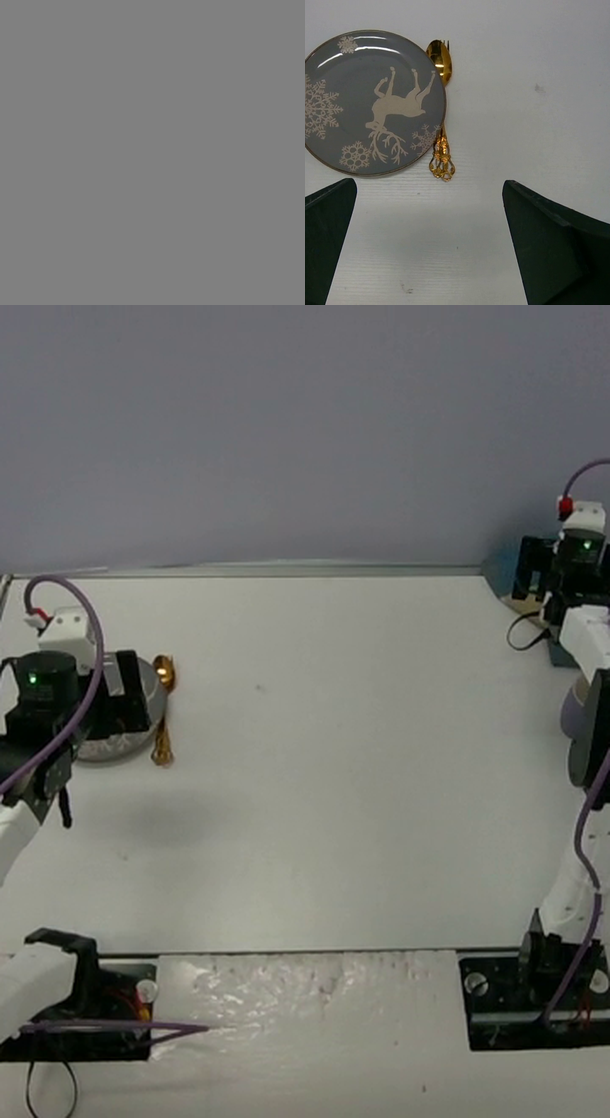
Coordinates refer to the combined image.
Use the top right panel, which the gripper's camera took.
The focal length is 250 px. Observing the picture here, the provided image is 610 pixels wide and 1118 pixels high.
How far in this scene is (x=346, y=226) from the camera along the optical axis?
13.2cm

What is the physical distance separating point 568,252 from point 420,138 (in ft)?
0.939

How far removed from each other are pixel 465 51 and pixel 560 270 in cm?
37.3

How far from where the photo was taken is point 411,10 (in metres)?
0.396

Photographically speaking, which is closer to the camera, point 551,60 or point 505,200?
point 505,200

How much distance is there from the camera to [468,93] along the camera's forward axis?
0.386 meters

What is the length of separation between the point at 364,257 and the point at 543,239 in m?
0.294

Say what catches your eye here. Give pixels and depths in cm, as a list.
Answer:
- plate [368,101]: 35.0 cm

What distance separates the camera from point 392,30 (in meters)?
0.384

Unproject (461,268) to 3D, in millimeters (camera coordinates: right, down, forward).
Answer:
(5, 160, 339)

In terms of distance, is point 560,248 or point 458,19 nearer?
point 560,248

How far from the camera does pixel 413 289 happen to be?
324mm

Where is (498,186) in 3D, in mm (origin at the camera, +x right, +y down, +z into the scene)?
(58, 50, 368)

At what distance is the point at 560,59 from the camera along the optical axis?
421 millimetres

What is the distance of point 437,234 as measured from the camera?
342 mm

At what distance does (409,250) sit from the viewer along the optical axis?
0.332 meters

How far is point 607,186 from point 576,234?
37.8cm

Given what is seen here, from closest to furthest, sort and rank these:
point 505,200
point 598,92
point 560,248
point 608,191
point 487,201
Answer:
point 560,248 < point 505,200 < point 487,201 < point 608,191 < point 598,92
